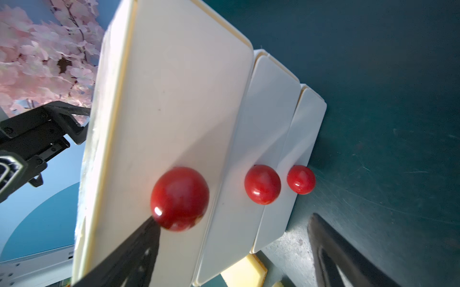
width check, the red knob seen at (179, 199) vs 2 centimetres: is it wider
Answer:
Yes.
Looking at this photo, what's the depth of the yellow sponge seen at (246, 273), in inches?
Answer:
9.8 inches.
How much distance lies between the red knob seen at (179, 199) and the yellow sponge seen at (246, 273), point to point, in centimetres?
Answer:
24.2 centimetres.
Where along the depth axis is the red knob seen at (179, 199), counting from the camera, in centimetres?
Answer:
8.4 centimetres.
